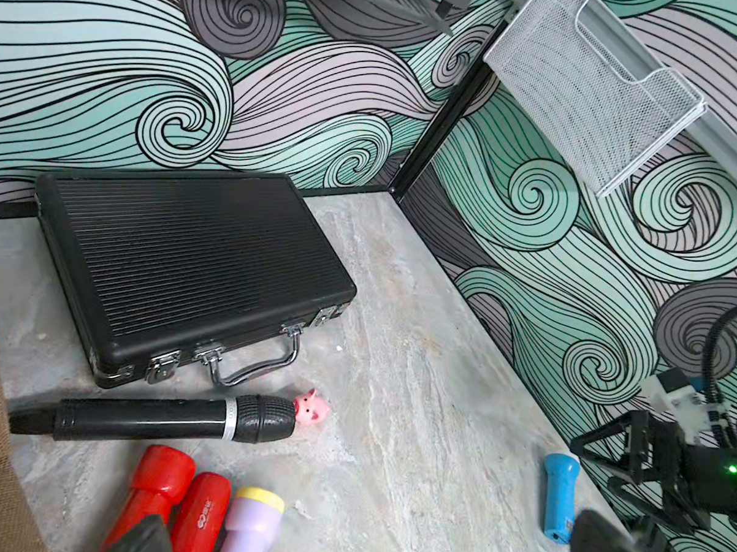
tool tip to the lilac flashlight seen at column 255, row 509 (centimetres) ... 30.2
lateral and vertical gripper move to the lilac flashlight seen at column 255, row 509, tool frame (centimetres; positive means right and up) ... (-9.7, -22.7)
